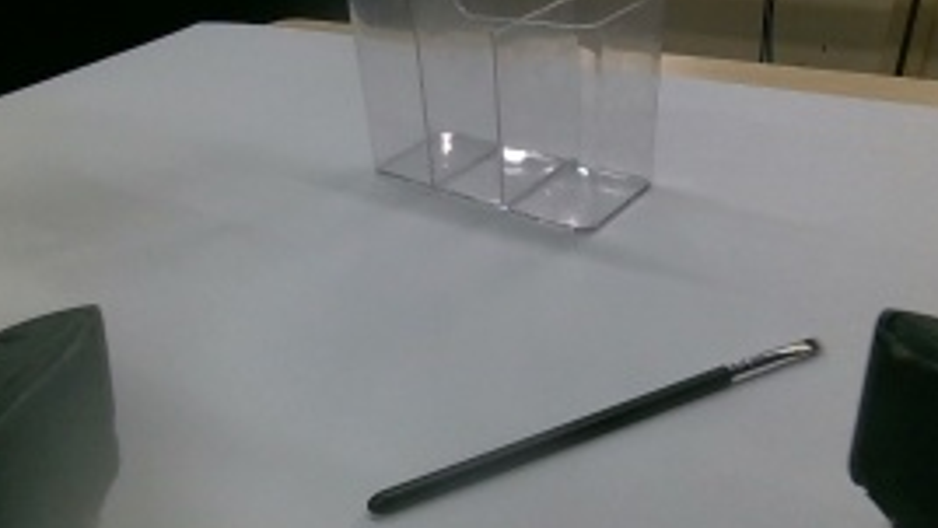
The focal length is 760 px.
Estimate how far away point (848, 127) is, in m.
0.368
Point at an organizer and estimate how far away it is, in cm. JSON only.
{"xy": [509, 29], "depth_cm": 28.6}
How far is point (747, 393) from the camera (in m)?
0.225
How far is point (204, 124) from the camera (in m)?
0.475
